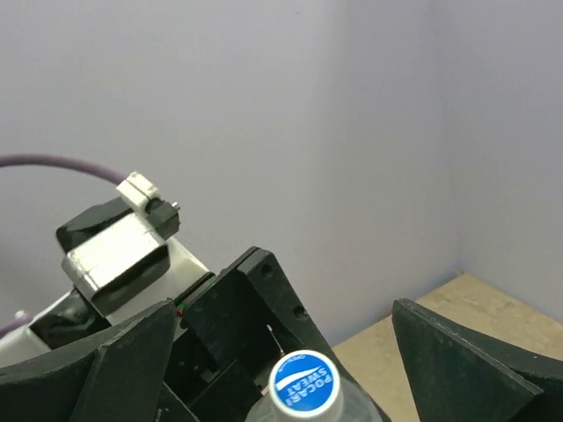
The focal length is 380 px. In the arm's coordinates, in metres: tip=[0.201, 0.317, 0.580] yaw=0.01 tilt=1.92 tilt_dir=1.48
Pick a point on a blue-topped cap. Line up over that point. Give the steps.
Blue-topped cap: at (305, 391)
Where the gripper would land: (303, 369)
Offset right in the picture ≈ -0.001 m
Offset up in the picture ≈ -0.009 m
Picture right, in the arm's axes = (cos(yaw), sin(yaw)) = (cos(0.01), sin(0.01)) = (1.000, 0.010)
Picture up, in the arm's axes = (-sin(yaw), cos(yaw)) = (-0.010, 1.000)
Move = offset right × picture right + offset up × picture up = -0.001 × (1.000, 0.010) + (-0.009) × (-0.010, 1.000) = (-0.001, -0.009) m
Goal = tip + move = (0.201, 0.317) + (-0.001, -0.009) = (0.200, 0.308) m
Distance to move = √((-0.001)² + (-0.009)²) = 0.009 m
Lined up before moving (within 0.02 m)? 0.009 < 0.02, so yes
